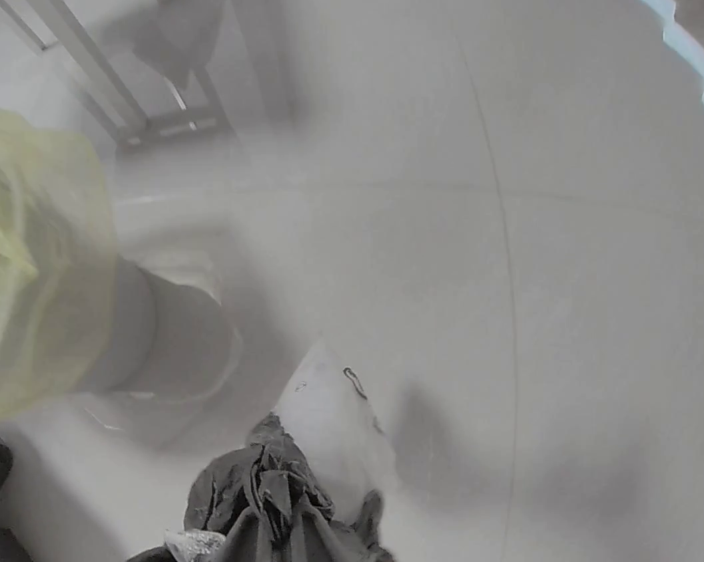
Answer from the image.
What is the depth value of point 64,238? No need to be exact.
approximately 19 cm
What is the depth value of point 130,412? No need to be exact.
approximately 35 cm
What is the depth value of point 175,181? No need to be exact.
approximately 43 cm
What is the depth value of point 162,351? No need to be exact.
approximately 37 cm
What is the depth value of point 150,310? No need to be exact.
approximately 37 cm
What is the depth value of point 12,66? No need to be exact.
approximately 53 cm
